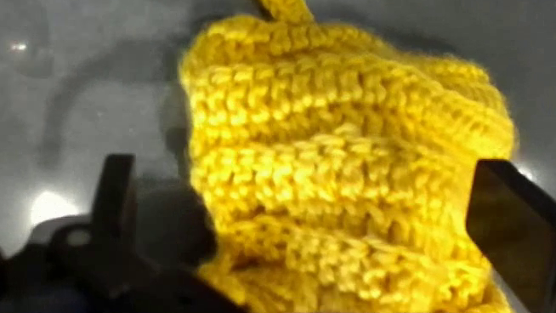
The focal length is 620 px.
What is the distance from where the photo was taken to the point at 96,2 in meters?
0.202

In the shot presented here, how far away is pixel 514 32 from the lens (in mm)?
265

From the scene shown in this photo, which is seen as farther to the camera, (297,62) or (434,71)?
(434,71)

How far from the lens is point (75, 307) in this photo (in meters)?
0.111

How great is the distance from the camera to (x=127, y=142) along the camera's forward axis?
0.217 meters

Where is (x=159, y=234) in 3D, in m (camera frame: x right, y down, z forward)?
(-0.044, 0.029, 0.231)

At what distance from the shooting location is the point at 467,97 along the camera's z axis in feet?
0.742

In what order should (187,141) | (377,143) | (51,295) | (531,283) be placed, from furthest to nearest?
(187,141) → (377,143) → (531,283) → (51,295)

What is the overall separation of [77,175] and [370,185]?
100 mm

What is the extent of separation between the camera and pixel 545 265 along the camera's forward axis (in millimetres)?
142

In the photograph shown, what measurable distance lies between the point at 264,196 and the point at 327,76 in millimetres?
42

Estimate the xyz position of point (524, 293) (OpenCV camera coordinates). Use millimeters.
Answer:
(54, 30, 149)

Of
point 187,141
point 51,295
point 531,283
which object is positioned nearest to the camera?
point 51,295

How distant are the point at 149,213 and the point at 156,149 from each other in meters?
0.024

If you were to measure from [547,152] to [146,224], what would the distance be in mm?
175

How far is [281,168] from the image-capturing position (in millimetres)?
195

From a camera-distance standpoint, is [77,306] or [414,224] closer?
[77,306]

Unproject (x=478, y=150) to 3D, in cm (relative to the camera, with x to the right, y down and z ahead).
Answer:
(6.7, -0.2, 22.5)

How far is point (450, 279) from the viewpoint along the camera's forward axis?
0.206 metres

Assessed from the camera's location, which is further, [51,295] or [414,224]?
[414,224]

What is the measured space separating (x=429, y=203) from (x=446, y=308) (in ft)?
0.115

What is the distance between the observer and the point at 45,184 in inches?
8.28

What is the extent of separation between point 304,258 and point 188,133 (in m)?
0.064
